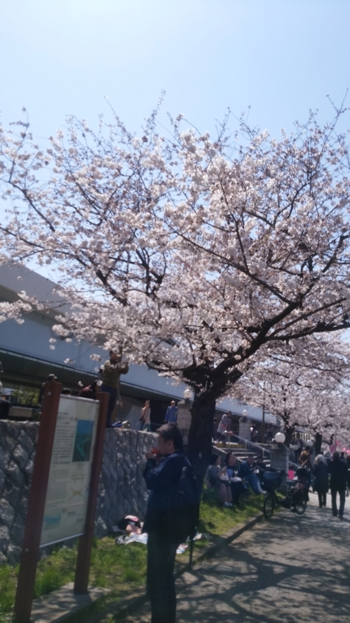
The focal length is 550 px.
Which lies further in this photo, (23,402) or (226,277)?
(23,402)

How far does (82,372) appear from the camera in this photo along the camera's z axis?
2286 cm

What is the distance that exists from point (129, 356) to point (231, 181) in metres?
3.59

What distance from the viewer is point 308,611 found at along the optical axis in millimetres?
6387

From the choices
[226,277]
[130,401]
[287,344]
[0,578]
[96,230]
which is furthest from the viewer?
[130,401]

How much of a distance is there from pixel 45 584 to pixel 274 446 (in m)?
15.1

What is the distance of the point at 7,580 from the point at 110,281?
5926 millimetres

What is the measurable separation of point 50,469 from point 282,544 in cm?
684

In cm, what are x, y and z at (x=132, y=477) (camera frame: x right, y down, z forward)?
(-84, 326, 1077)

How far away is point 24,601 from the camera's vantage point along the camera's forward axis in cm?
497

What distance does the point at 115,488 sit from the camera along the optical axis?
9.91 meters

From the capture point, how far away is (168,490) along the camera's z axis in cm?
511

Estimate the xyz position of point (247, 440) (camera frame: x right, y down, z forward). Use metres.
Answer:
(4.00, 7.14, 30.39)

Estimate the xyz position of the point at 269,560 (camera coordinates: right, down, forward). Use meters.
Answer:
(1.55, 4.09, 8.99)

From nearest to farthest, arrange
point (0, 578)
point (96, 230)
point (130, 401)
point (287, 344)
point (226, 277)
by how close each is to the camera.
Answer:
1. point (0, 578)
2. point (226, 277)
3. point (96, 230)
4. point (287, 344)
5. point (130, 401)

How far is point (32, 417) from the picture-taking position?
10.2 meters

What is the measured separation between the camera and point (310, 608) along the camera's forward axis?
653 centimetres

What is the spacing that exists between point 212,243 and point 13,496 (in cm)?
490

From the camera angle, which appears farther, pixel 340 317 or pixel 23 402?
pixel 23 402

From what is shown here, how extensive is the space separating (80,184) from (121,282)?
1.98m

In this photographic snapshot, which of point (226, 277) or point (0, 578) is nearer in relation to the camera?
point (0, 578)

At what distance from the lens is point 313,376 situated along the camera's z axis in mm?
14539

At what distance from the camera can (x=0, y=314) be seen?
13.9 m
